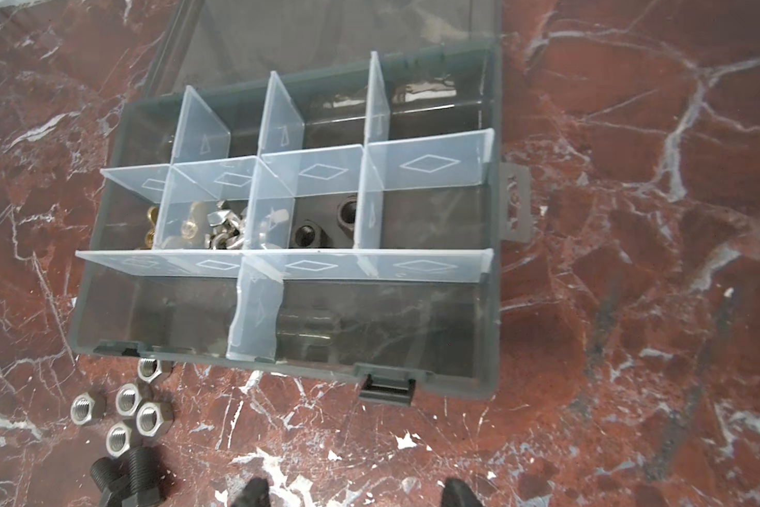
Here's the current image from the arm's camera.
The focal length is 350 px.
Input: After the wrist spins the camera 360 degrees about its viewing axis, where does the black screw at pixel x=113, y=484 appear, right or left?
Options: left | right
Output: left
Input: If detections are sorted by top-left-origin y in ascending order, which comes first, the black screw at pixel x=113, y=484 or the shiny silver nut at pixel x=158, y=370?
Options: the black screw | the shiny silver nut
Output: the shiny silver nut
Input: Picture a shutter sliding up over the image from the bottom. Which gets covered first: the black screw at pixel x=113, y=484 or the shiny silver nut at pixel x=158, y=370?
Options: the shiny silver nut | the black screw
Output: the black screw
